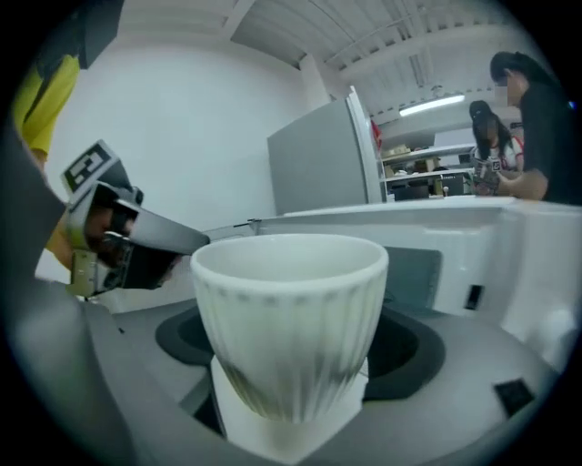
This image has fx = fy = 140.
Prompt: What is the direct line distance between the point at [280, 206] and the point at [390, 190] (cm)?
Response: about 291.6 cm

Prompt: Between the point at [369, 149] and the point at [393, 196], what's the distance (cm)?
Response: about 268.9 cm

Prompt: distance from camera to the point at [237, 178] (cm)?
Response: about 73.7 cm

